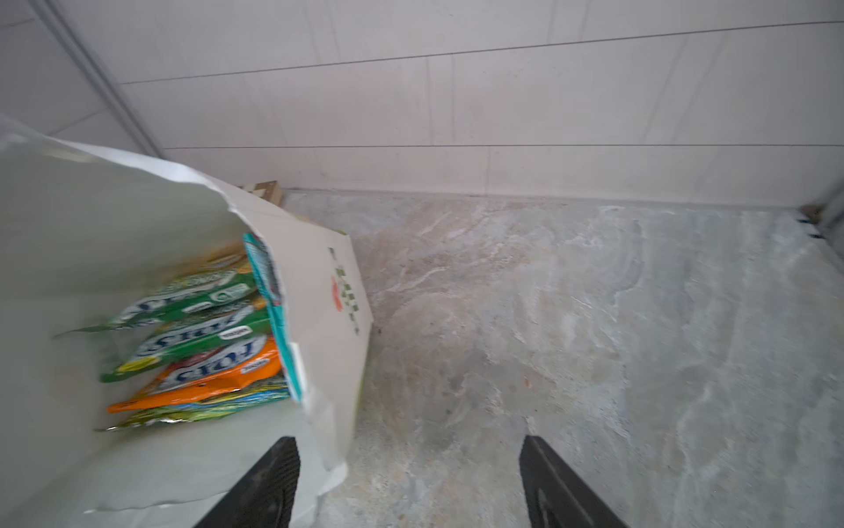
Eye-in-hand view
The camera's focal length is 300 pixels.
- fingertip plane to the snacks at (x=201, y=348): 14cm
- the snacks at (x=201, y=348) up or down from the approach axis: down
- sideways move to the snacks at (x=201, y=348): 17cm to the left
